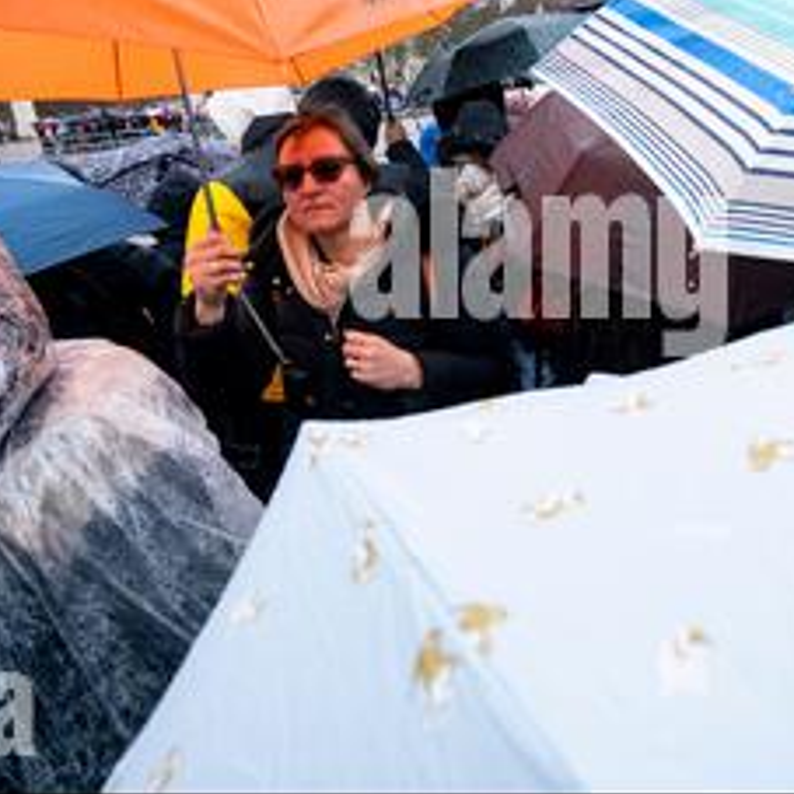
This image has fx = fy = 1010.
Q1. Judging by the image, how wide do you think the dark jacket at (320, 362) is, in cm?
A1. 55.2 cm.

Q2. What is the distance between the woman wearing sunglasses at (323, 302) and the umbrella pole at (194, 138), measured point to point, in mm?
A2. 393 mm.

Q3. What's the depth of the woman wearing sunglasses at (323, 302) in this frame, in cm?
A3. 167.5 cm.

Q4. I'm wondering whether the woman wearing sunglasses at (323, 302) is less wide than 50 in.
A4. Yes.

